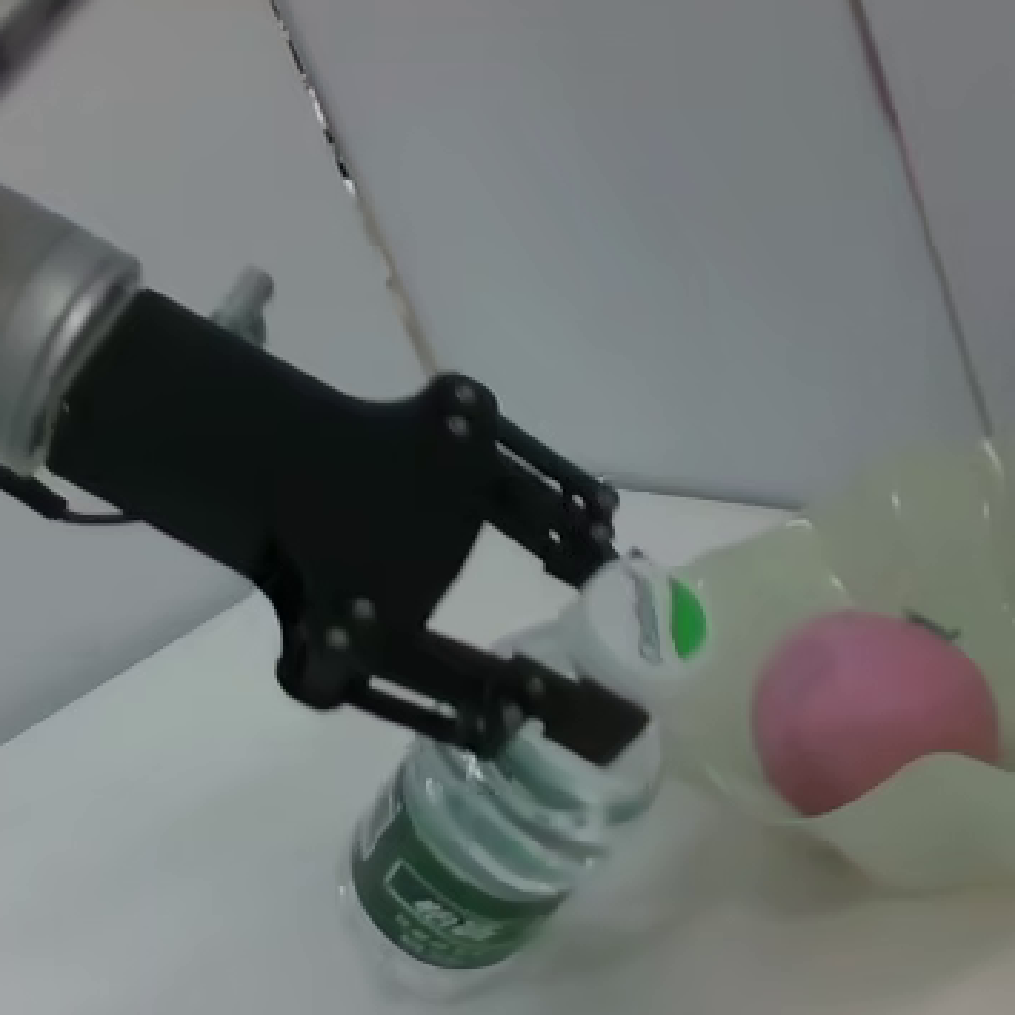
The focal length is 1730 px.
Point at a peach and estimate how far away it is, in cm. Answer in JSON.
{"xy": [876, 704], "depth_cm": 46.8}
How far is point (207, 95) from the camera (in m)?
0.892
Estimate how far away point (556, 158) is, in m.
0.756
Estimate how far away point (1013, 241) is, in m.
0.562
